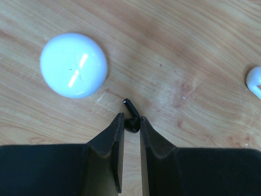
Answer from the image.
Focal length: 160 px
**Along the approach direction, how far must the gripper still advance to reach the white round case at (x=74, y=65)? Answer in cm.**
Still 1 centimetre.

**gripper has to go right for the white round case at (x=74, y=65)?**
no

